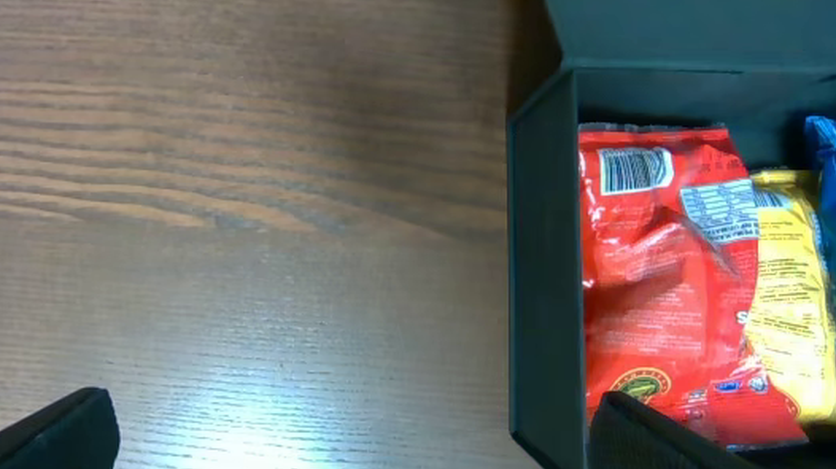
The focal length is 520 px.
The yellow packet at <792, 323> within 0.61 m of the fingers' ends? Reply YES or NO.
YES

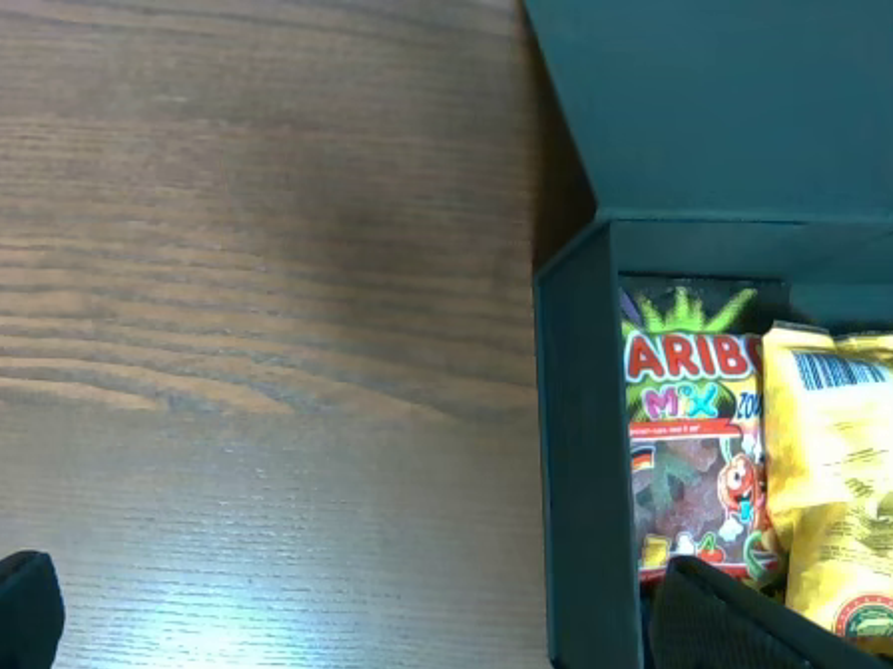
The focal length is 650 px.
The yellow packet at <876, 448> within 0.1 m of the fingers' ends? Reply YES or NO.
NO

